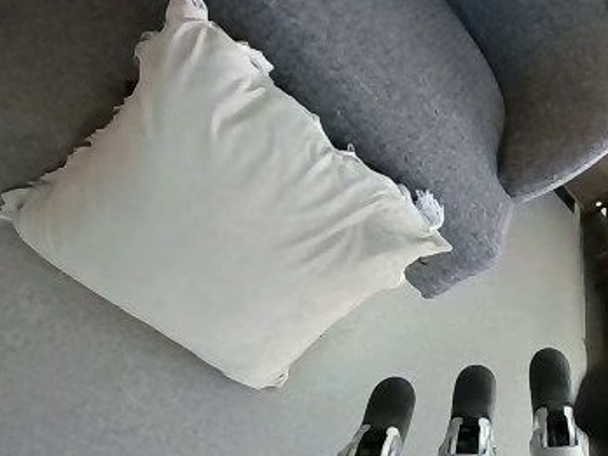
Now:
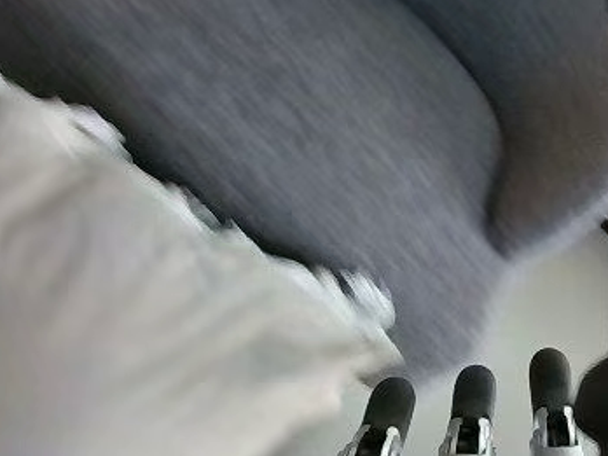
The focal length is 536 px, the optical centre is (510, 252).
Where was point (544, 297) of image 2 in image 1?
[508, 247]
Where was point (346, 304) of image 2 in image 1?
[416, 210]
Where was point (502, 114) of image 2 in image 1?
[505, 83]
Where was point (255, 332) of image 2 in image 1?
[365, 218]
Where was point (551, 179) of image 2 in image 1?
[551, 137]
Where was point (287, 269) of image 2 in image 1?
[384, 179]
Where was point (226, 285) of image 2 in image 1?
[350, 183]
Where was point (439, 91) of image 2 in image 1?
[462, 59]
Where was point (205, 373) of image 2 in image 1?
[333, 241]
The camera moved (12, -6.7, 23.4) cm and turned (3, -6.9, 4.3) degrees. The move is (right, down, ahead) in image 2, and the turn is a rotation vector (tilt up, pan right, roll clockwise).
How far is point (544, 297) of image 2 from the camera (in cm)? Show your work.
In image 1: (508, 247)
Lens distortion: small
Without the rotation = (508, 247) rotated by (-3, 6.9, -4.3) degrees = (574, 273)
Shift in x = 574 − 544 = 30 px
Pixels from centre = 574 − 510 = 64 px
Depth = (focal length × move right − pixels from centre × move ahead) / shift = (536 × 12 − 64 × 23.4) / 30 = (6432 − 1497.6) / 30 = 4934.4 / 30 = 164.5 cm
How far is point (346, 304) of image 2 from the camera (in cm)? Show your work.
In image 1: (416, 210)
Lens distortion: small
Without the rotation = (416, 210) rotated by (-3, 6.9, -4.3) degrees = (480, 243)
Shift in x = 480 − 346 = 134 px
Pixels from centre = 480 − 510 = -30 px
Depth = (focal length × move right − pixels from centre × move ahead) / shift = (536 × 12 − (-30) × 23.4) / 134 = (6432 − (-702)) / 134 = 7134 / 134 = 53.2 cm
